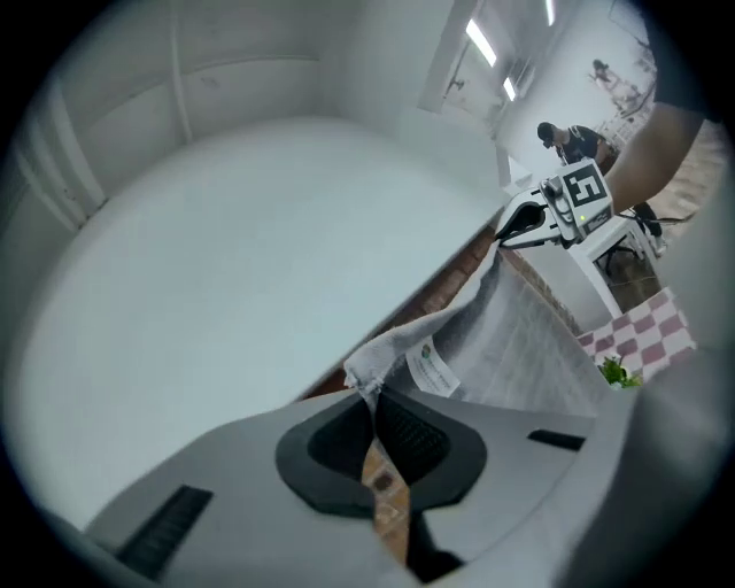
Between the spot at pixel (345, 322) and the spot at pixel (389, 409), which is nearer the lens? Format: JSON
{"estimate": "spot at pixel (389, 409)"}
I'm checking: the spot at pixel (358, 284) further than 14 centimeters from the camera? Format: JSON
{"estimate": true}
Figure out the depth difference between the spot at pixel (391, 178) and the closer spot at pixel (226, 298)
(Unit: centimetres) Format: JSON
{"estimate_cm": 28.1}
